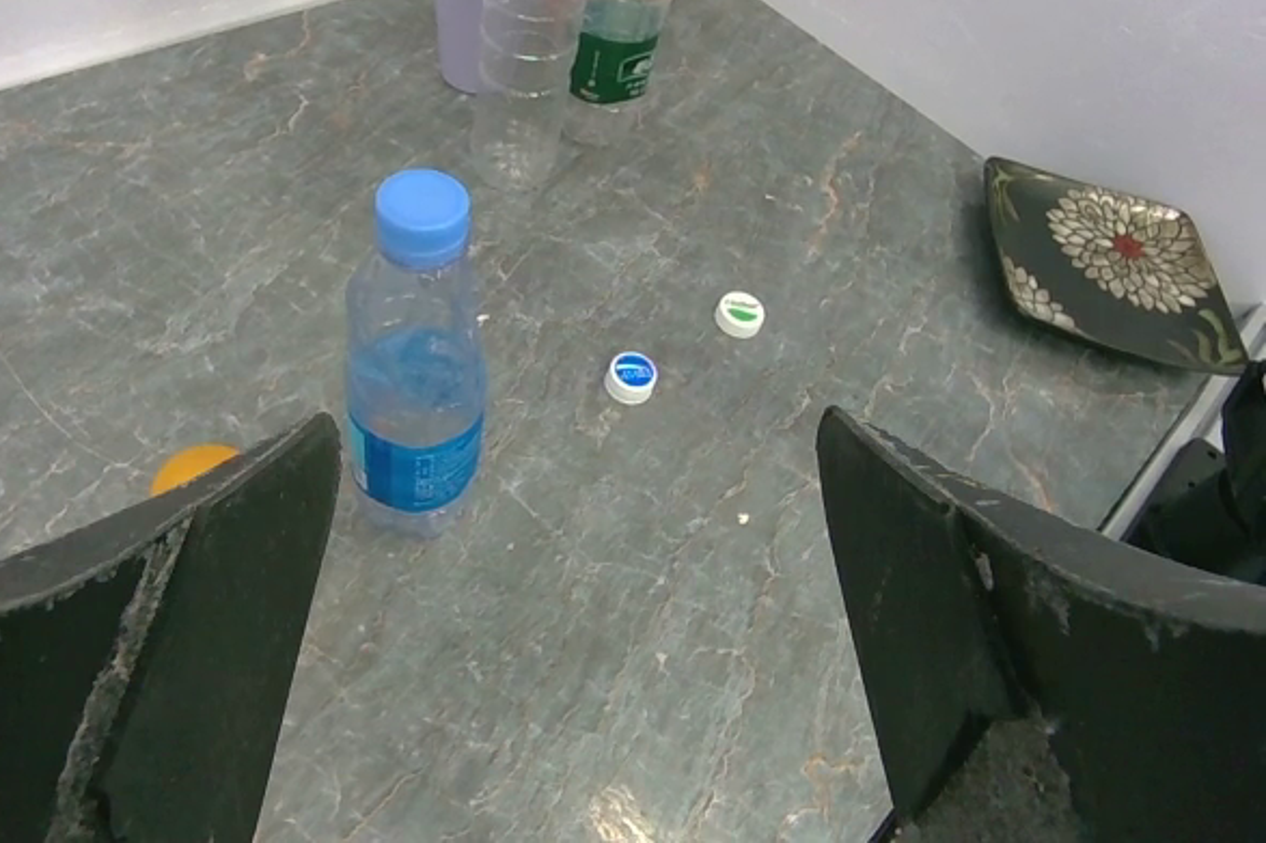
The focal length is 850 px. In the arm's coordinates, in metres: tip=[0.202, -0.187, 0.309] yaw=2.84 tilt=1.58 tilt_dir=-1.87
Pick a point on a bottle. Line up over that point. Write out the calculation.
Bottle: pixel (415, 358)
Going straight down, the gripper lands at: (467, 797)
Error right in the picture ≈ -0.042 m
Error up in the picture ≈ 0.117 m
Picture right, in the arm's axes = (cos(yaw), sin(yaw)) = (cos(2.84), sin(2.84)) = (-0.955, 0.297)
Picture up, in the arm's axes = (-sin(yaw), cos(yaw)) = (-0.297, -0.955)
Move = error right × picture right + error up × picture up = -0.042 × (-0.955, 0.297) + 0.117 × (-0.297, -0.955) = (0.005, -0.124) m
Target = tip + move = (0.202, -0.187) + (0.005, -0.124) = (0.207, -0.311) m
Distance to move = √(0.005² + (-0.124)²) = 0.124 m
Lined up before the move (within 0.02 m)? 0.124 ≥ 0.02, so no
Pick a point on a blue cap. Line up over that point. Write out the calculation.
Blue cap: pixel (419, 201)
Going straight down, the gripper lands at: (467, 797)
Error right in the picture ≈ -0.044 m
Error up in the picture ≈ 0.137 m
Picture right, in the arm's axes = (cos(yaw), sin(yaw)) = (cos(2.84), sin(2.84)) = (-0.955, 0.297)
Picture up, in the arm's axes = (-sin(yaw), cos(yaw)) = (-0.297, -0.955)
Move = error right × picture right + error up × picture up = -0.044 × (-0.955, 0.297) + 0.137 × (-0.297, -0.955) = (0.001, -0.144) m
Target = tip + move = (0.202, -0.187) + (0.001, -0.144) = (0.203, -0.331) m
Distance to move = √(0.001² + (-0.144)²) = 0.144 m
Lined up before the move (within 0.02 m)? 0.144 ≥ 0.02, so no
